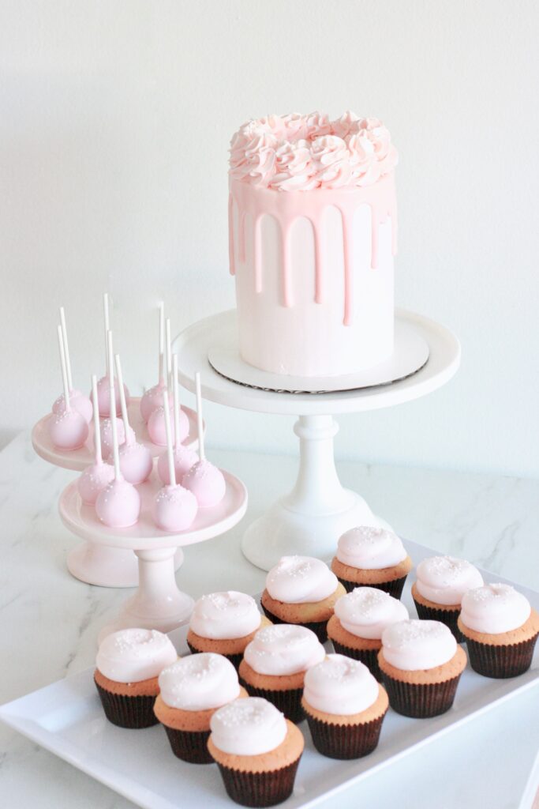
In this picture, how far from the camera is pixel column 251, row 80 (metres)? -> approximately 1.65 m
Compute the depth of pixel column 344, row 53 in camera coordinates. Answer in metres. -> approximately 1.62 m
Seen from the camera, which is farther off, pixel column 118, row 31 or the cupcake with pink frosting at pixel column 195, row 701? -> pixel column 118, row 31
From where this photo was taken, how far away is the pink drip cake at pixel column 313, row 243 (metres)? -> approximately 1.40 m
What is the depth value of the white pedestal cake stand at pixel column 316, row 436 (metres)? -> approximately 1.55 m
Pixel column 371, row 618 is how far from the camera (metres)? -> approximately 1.34 m
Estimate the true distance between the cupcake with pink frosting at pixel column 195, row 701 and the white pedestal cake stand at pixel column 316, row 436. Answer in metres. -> approximately 0.37 m
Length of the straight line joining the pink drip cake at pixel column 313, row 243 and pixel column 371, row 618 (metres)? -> approximately 0.32 m
